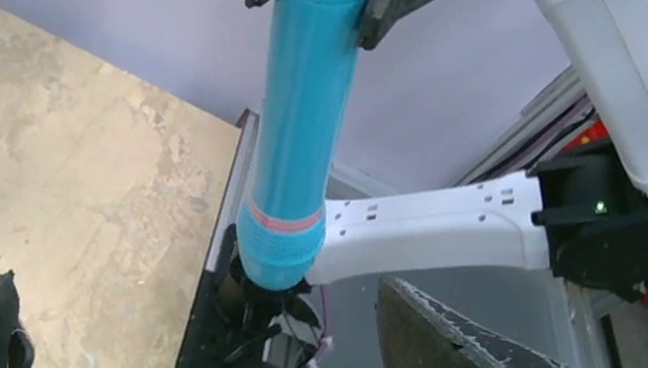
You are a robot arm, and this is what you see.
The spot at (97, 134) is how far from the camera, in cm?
67.9 cm
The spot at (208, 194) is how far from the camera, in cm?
71.9 cm
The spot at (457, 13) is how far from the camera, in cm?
71.4 cm
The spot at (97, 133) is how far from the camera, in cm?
68.1 cm
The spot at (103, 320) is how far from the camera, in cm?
55.4 cm
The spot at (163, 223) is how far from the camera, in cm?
65.8 cm
